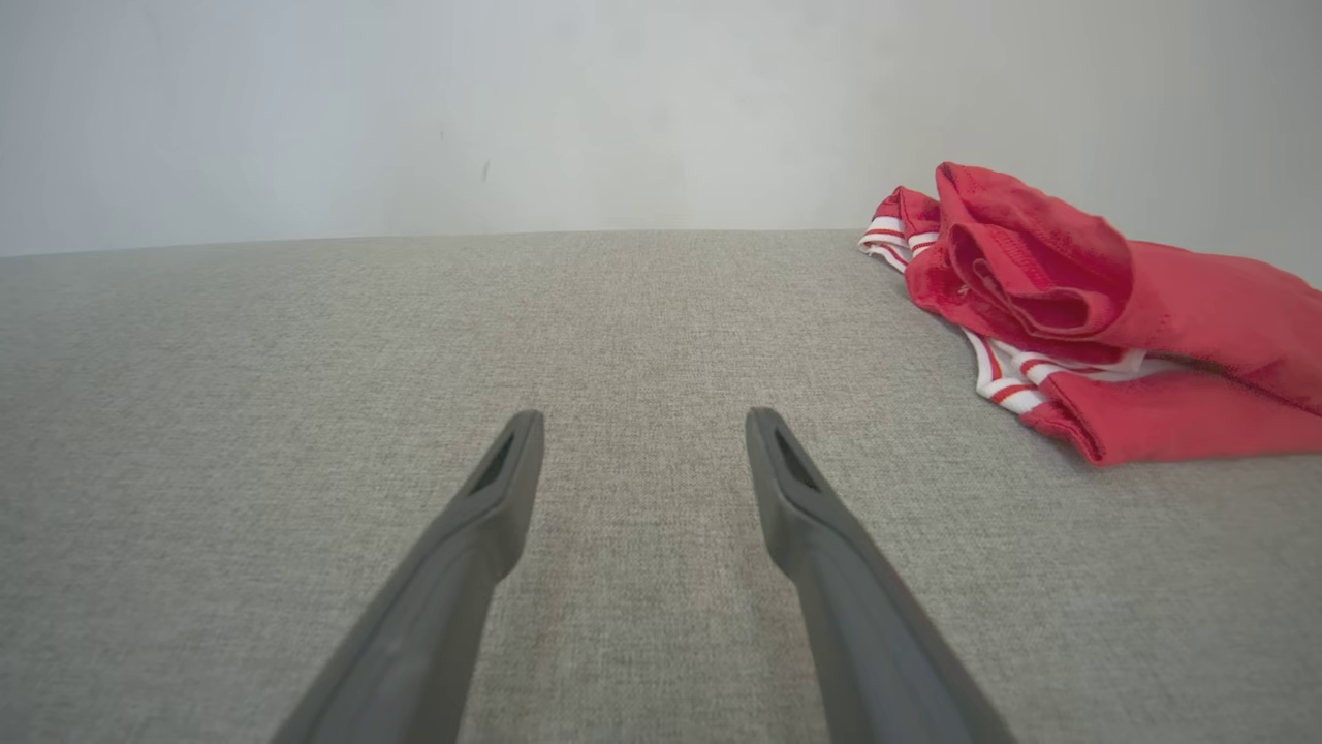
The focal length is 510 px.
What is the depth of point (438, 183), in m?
0.480
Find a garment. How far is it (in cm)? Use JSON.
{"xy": [1144, 339], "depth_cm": 14.4}
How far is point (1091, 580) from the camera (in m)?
0.123
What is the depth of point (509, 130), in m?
0.453
